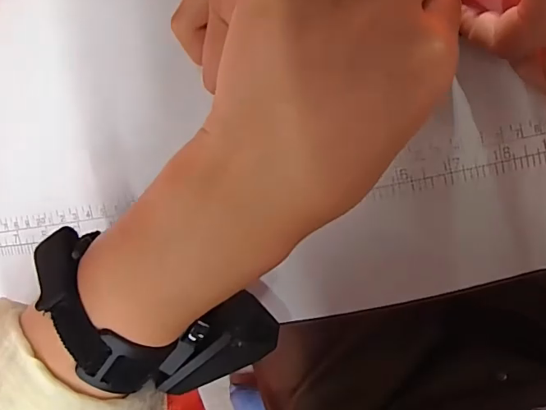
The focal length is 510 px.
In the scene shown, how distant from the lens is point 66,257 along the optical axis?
19.0 cm

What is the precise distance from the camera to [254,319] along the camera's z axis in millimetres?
228

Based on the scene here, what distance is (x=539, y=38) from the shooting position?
163 millimetres

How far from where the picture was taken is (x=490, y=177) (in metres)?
0.227

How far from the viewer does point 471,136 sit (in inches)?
8.82

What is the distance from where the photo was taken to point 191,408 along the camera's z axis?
2.504 ft

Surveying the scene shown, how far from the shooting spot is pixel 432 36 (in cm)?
13.7

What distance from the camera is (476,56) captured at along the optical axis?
0.713 ft

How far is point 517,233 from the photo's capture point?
22.8 centimetres
